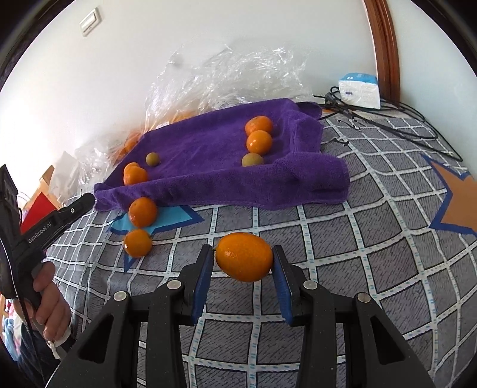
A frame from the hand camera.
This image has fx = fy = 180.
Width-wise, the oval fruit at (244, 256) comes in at 34 mm.
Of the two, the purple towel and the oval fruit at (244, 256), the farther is the purple towel.
